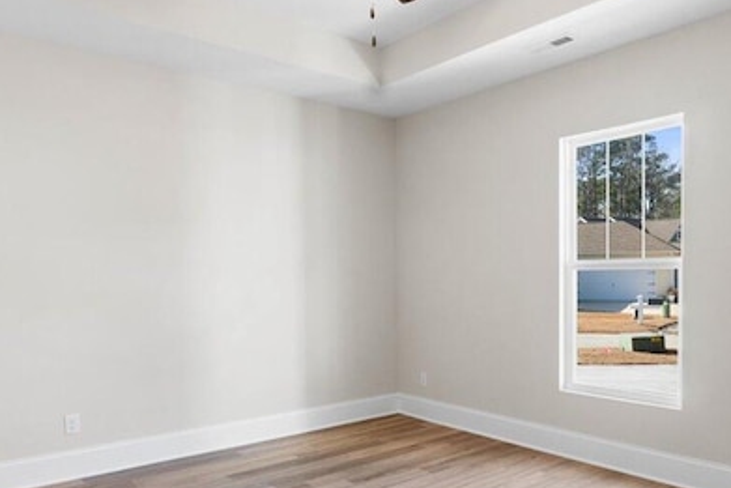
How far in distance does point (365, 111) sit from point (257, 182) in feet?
4.15

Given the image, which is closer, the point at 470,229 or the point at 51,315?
the point at 51,315

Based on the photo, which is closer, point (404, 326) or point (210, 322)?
point (210, 322)

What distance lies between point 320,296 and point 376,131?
1613mm

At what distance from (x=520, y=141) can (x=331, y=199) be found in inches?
68.5

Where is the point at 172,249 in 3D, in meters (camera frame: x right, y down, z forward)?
(-1.35, 0.04, 4.44)

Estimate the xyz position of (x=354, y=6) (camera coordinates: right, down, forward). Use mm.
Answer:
(-58, -1596, 4001)

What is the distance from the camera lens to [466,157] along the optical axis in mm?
4832

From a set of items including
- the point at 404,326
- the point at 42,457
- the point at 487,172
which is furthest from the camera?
the point at 404,326

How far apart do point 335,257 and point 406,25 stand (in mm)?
2042

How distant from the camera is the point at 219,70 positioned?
14.5 ft

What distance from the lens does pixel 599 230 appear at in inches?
155

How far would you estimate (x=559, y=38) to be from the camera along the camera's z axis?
3584 millimetres

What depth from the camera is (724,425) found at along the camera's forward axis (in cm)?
308

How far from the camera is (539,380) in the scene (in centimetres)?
420

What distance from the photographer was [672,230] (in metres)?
3.48

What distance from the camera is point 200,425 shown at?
4.49m

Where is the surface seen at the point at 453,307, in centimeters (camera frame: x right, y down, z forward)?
(76, 54, 496)

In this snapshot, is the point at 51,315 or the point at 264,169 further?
the point at 264,169

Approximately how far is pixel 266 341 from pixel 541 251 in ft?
7.45

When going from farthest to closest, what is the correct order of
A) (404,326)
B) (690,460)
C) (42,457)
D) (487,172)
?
(404,326) → (487,172) → (42,457) → (690,460)

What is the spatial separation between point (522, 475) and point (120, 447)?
2657 millimetres

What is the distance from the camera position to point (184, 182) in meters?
4.49
